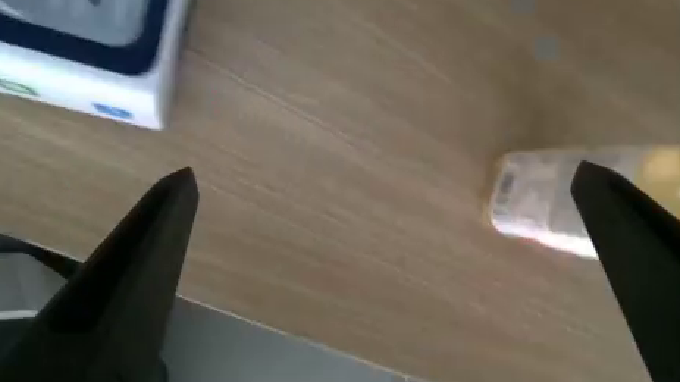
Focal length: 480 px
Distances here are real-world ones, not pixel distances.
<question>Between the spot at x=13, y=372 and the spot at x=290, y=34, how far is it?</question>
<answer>distance from the spot at x=290, y=34 to the spot at x=13, y=372 is roughly 28.4 cm</answer>
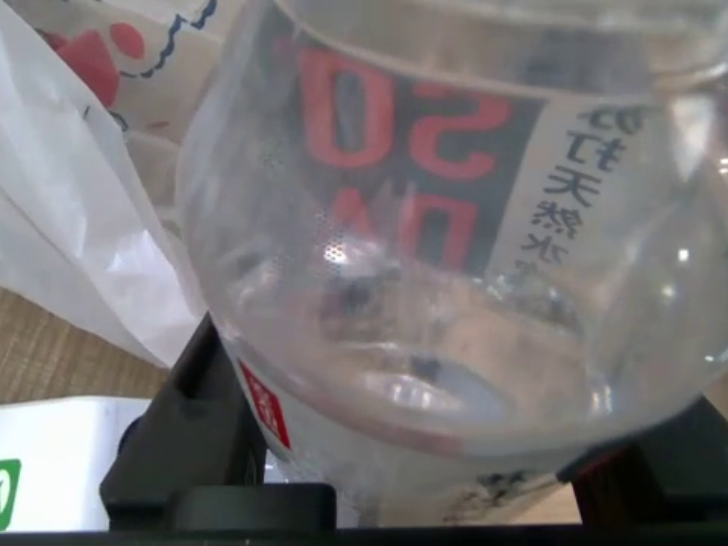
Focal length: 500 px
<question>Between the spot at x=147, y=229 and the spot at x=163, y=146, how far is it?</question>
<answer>distance from the spot at x=163, y=146 to the spot at x=147, y=229 is roughly 10.4 cm</answer>
